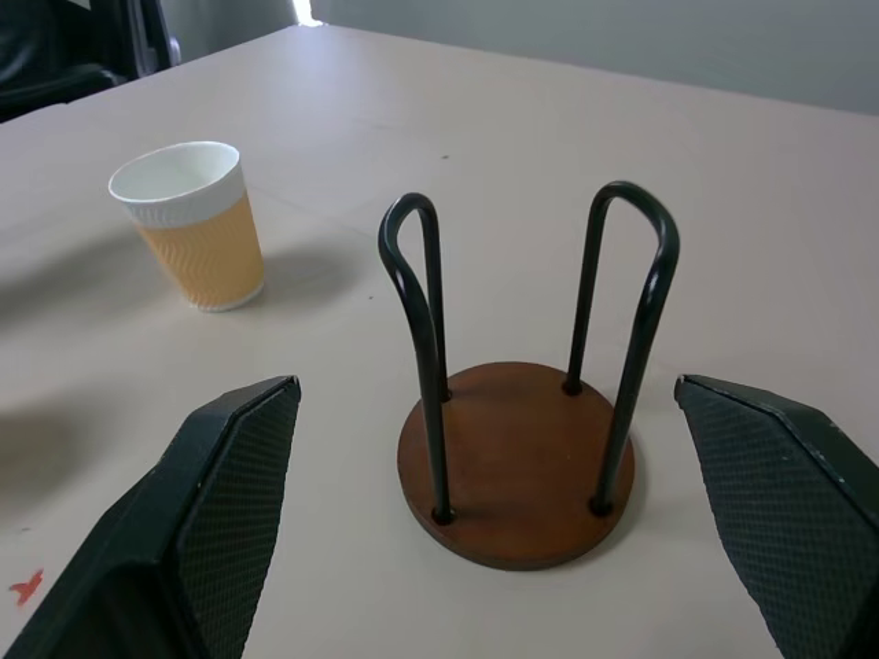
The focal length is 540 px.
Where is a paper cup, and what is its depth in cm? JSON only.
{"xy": [217, 236], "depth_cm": 31.1}
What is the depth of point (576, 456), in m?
0.240
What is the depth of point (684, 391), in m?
0.103
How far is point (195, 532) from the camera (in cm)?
6.1
